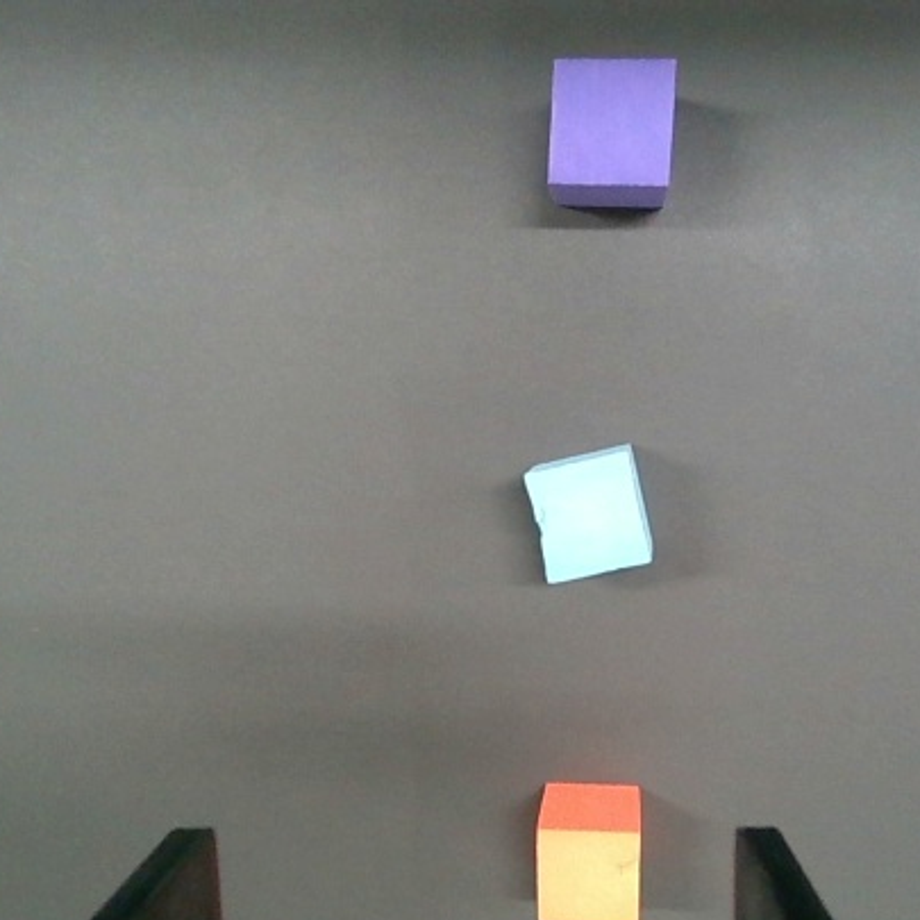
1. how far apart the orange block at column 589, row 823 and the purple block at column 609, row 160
about 36.7 centimeters
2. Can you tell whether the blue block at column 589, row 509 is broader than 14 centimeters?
no
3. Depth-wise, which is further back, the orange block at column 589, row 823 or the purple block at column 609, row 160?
the orange block
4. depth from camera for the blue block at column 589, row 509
about 46.2 centimeters
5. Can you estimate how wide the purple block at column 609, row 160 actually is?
about 6.0 centimeters
